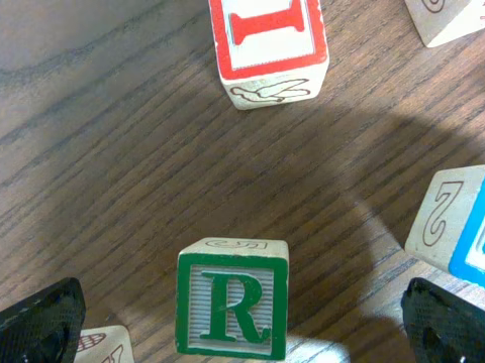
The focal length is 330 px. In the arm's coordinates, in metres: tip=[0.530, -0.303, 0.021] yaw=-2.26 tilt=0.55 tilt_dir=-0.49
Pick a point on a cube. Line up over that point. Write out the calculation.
Cube: pixel (231, 268)
Where the gripper would land: (236, 297)
Gap right in the image ≈ 0.000 m
Gap up in the image ≈ 0.011 m
Image right, in the arm's axes = (cos(yaw), sin(yaw)) = (cos(-2.26), sin(-2.26)) = (-0.636, -0.772)
Image up, in the arm's axes = (-sin(yaw), cos(yaw)) = (0.772, -0.636)
Move = gap right * image right + gap up * image up = 0.000 * (-0.636, -0.772) + 0.011 * (0.772, -0.636) = (0.008, -0.007) m
New position = tip + move = (0.530, -0.303) + (0.008, -0.007) = (0.538, -0.310) m
Distance to move = sqrt(0.008^2 + (-0.007)^2) = 0.011 m
Already lined up (within 0.02 m)? 0.011 < 0.02, so yes
